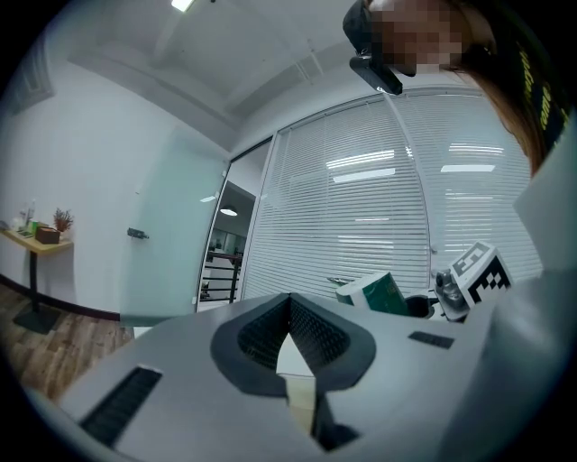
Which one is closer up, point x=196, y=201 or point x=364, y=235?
point x=364, y=235
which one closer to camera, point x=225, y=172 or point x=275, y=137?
point x=275, y=137
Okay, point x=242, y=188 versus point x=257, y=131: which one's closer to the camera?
point x=257, y=131
